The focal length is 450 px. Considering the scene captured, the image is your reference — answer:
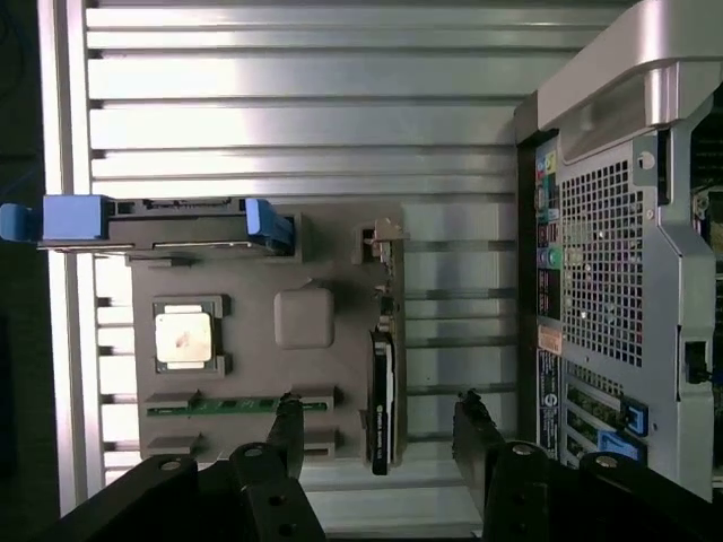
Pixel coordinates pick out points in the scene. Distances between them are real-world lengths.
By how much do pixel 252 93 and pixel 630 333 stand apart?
318 mm

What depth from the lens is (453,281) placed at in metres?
0.367

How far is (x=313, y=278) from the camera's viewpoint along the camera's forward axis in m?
0.358

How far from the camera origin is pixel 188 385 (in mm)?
354

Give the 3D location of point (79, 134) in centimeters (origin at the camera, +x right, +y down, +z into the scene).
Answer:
(-22.7, -11.5, 35.6)

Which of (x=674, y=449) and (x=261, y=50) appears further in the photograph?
(x=261, y=50)

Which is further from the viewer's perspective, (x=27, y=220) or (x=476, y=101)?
(x=476, y=101)

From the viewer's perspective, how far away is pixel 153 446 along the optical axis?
34.0 centimetres

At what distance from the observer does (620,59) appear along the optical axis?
0.709ft

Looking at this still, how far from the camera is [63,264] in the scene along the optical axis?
0.358 metres

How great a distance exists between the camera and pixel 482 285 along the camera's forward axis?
36.8cm

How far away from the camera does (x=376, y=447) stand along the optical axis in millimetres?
291

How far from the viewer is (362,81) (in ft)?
1.181

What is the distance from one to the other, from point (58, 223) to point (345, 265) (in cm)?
20.3

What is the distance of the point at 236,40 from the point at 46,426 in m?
1.290

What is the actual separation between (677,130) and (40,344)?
1.446m

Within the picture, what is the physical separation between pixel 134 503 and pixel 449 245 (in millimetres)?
314

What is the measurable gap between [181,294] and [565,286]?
28.9cm

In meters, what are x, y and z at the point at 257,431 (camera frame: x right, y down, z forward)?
(-0.083, 0.125, 0.357)

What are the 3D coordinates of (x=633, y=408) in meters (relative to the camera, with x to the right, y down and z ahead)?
(0.142, 0.069, 0.230)
